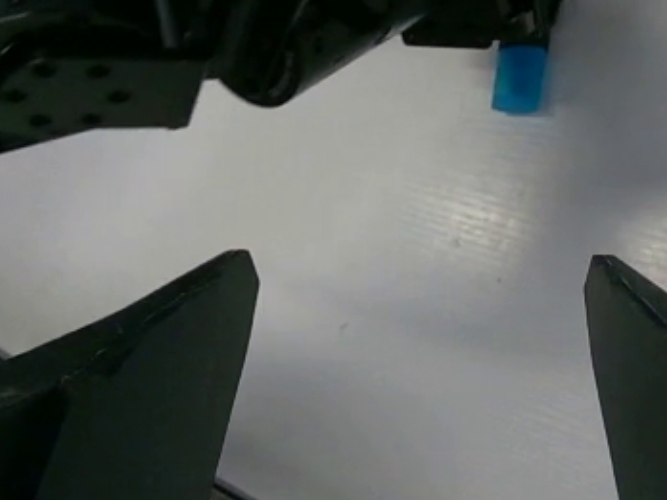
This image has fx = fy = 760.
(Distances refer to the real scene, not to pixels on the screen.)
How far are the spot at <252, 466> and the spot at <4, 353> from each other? 27.8 cm
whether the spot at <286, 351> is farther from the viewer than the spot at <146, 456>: Yes
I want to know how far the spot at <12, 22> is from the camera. 19.7 cm
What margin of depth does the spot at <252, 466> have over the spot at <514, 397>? 9.9 cm
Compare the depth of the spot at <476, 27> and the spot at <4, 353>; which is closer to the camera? The spot at <476, 27>
